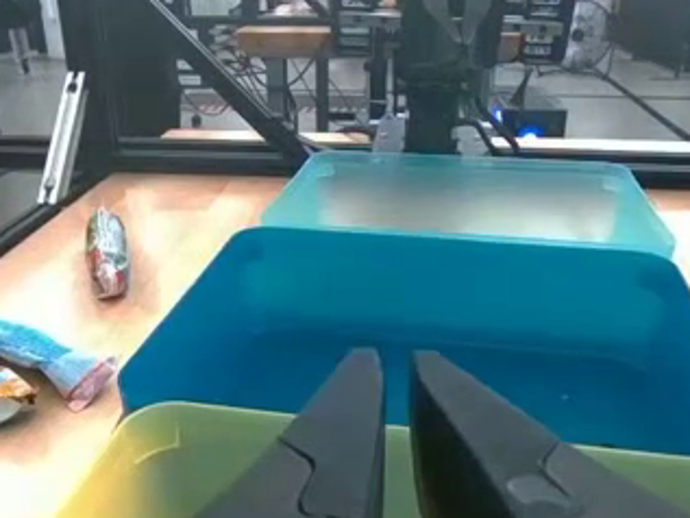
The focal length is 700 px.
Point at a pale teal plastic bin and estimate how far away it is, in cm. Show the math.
Position in the image: (560, 201)
Endpoints: (291, 183), (653, 210)
Span in the image = sqrt((653 - 291)^2 + (210 - 183)^2) = 363 px
Real span ≈ 25.3 cm
Depth = focal length * real span / span in the image = 700 * 25.3 / 363 = 48.8 cm
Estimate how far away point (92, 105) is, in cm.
75.1
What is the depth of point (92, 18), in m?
0.713
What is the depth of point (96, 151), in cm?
76.9
